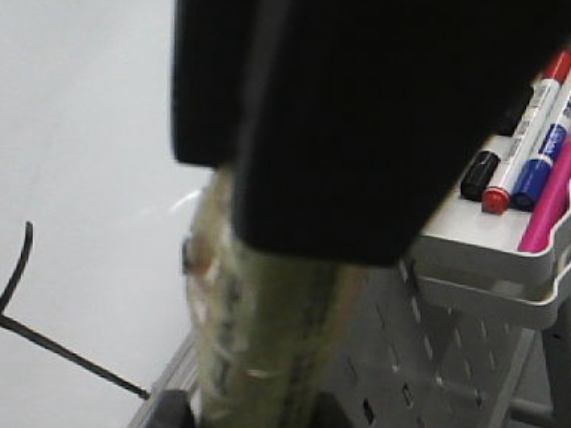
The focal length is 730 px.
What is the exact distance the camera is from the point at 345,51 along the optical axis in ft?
0.20

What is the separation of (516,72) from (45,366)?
176 millimetres

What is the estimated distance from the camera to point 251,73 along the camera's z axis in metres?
0.07

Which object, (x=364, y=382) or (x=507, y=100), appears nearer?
(x=507, y=100)

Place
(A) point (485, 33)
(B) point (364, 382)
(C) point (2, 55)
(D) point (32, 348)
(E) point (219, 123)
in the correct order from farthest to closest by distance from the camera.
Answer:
(B) point (364, 382), (C) point (2, 55), (D) point (32, 348), (E) point (219, 123), (A) point (485, 33)

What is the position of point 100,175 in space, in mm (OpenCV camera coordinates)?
(-60, -12, 235)

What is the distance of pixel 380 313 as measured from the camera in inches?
17.50

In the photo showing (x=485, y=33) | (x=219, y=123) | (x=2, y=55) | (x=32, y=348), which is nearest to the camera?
(x=485, y=33)

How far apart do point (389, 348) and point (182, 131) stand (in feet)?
1.31

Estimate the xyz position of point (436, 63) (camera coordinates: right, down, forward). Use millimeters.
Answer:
(12, -12, 62)

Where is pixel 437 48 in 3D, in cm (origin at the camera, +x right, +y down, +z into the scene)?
(1.2, -1.3, 6.1)

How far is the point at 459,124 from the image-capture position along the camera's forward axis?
0.220 ft

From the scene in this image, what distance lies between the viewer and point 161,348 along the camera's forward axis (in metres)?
0.22

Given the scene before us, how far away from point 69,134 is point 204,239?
0.506ft

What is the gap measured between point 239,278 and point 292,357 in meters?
0.01

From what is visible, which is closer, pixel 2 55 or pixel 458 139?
pixel 458 139

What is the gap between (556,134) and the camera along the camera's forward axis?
476mm

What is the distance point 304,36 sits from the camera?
6.1 cm

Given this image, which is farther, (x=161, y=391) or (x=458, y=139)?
(x=161, y=391)

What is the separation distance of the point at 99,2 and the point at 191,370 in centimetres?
13.3

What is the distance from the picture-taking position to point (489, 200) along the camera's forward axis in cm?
46.2

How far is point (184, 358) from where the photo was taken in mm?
221
